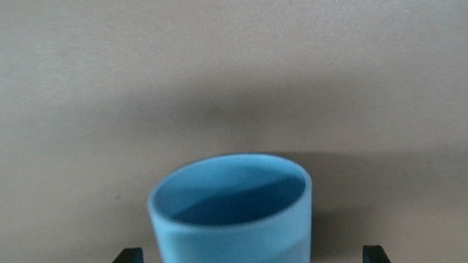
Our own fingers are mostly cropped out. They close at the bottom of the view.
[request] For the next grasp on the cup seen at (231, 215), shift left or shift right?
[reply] Left
